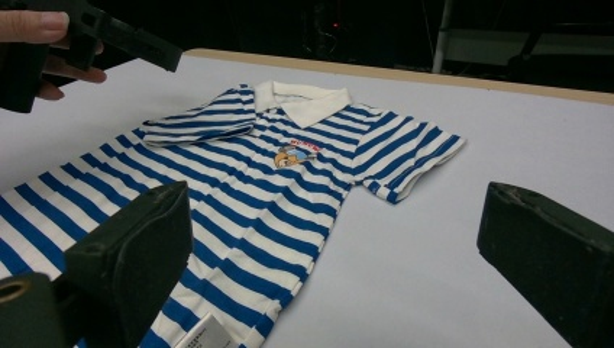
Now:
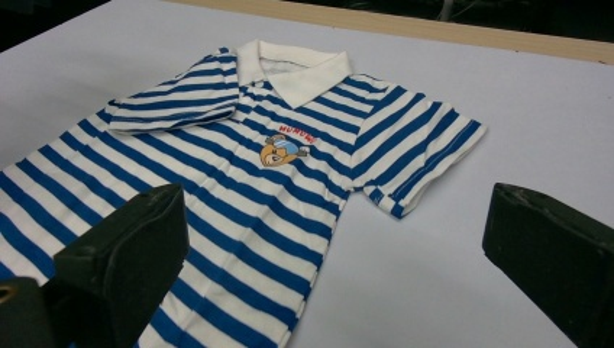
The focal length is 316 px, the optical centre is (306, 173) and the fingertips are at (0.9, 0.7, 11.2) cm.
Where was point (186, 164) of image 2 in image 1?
[209, 166]
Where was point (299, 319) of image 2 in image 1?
[309, 274]
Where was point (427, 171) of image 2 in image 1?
[417, 168]
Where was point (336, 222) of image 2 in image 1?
[340, 206]
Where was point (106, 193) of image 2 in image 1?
[139, 187]
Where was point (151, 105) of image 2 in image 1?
[180, 124]
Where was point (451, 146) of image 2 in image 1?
[436, 152]
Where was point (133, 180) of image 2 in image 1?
[163, 178]
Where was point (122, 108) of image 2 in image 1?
[155, 126]
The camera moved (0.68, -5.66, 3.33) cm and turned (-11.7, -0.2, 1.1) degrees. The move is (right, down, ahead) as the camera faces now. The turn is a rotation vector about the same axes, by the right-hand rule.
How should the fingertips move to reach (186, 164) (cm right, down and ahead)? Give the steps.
In image 1: (209, 166)
Lens distortion: small
With the camera's turn undone = (209, 166) rotated by (11.7, 0.2, -1.1) degrees = (207, 102)
Disparity in y = 102 − 164 = -62 px
Pixels from centre = 102 − 173 = -71 px
Depth = (focal length × move down − pixels from centre × move ahead) ÷ disparity = (316 × (-5.66) − (-71) × 3.33) ÷ (-62) = (-1788.56 − (-236.43)) ÷ (-62) = -1552.13 ÷ (-62) = 25.0 cm
Right of the camera = (x − centre x) × depth ÷ focal length = (186 − 306) × 25.0 ÷ 316 = -9.5 cm
Down from the camera = (y − centre y) × depth ÷ focal length = (164 − 173) × 25.0 ÷ 316 = -0.7 cm
Offset = (right, down, depth) − fingertips = (-9.5, -0.7, 25.0) − (0.9, 0.7, 11.2) = (-10.4, -1.4, 13.8) cm
Between the fingers? no
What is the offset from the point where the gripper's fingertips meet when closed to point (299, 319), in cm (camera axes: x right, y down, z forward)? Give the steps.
In image 1: (309, 274)
Lens distortion: small
With the camera's turn undone = (309, 274) rotated by (11.7, 0.2, -1.1) degrees = (311, 206)
Disparity in y = 206 − 319 = -113 px
Pixels from centre = 206 − 173 = 33 px
Depth = (focal length × move down − pixels from centre × move ahead) ÷ disparity = (316 × (-5.66) − 33 × 3.33) ÷ (-113) = (-1788.56 − 109.89) ÷ (-113) = -1898.45 ÷ (-113) = 16.8 cm
Right of the camera = (x − centre x) × depth ÷ focal length = (299 − 306) × 16.8 ÷ 316 = -0.4 cm
Down from the camera = (y − centre y) × depth ÷ focal length = (319 − 173) × 16.8 ÷ 316 = 7.8 cm
Offset = (right, down, depth) − fingertips = (-0.4, 7.8, 16.8) − (0.9, 0.7, 11.2) = (-1.3, 7.1, 5.6) cm
Between the fingers? no
